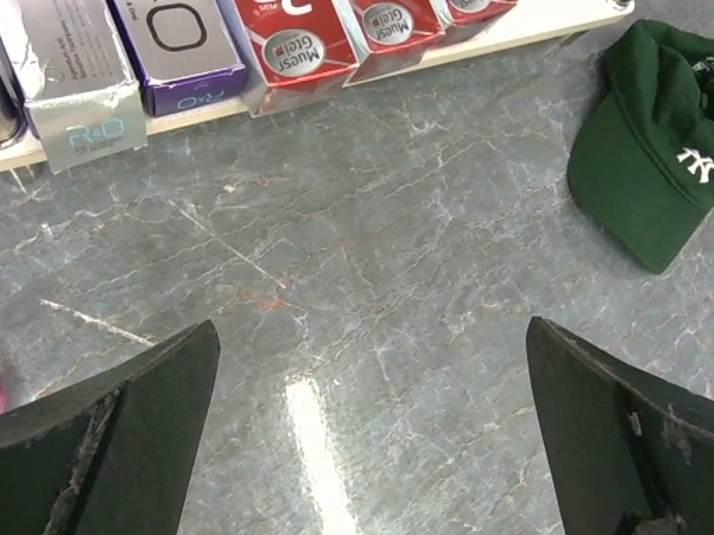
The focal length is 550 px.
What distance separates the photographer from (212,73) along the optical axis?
10.57 inches

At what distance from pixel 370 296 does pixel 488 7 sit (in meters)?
0.21

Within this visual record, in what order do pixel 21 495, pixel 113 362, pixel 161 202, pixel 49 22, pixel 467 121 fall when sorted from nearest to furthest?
pixel 21 495 → pixel 49 22 → pixel 113 362 → pixel 161 202 → pixel 467 121

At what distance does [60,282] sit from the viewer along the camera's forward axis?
1.057ft

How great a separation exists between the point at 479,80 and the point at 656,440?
42.9cm

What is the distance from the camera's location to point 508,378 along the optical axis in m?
0.42

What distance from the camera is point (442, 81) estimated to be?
446mm

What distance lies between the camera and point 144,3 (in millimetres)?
260

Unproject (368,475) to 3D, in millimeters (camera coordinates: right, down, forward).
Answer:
(8, 141, 370)

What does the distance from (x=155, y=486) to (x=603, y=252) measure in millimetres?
457

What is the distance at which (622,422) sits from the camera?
89 mm

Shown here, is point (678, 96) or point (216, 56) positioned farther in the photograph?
point (678, 96)

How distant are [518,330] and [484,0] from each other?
24.3cm

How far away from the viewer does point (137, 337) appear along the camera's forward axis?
1.090 ft

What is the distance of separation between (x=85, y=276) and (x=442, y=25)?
0.26 meters

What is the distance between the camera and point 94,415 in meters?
0.09

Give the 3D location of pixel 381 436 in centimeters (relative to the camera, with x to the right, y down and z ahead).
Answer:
(1.7, 11.7, 37.8)

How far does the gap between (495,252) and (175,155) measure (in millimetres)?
251

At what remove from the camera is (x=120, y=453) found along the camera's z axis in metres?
0.10

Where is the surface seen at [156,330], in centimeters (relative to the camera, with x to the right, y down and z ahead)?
(-12.1, 3.9, 33.7)

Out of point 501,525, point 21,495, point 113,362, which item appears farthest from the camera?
point 501,525

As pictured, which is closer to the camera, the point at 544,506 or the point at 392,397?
the point at 392,397

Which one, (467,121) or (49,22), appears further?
(467,121)
